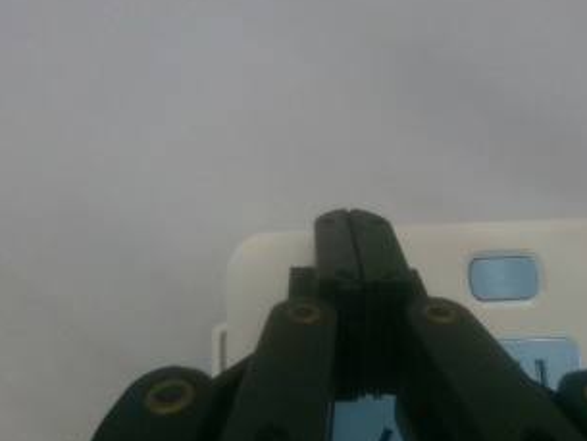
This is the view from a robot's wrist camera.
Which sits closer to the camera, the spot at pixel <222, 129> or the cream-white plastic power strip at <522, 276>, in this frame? The cream-white plastic power strip at <522, 276>.
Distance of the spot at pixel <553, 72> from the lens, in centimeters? 15.1 cm.
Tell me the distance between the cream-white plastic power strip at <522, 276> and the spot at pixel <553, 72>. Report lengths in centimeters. 9.0 cm.
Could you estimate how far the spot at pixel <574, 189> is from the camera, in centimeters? 14.3 cm.
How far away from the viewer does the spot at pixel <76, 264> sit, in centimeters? 14.6 cm.
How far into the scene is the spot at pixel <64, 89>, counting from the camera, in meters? 0.158 m.
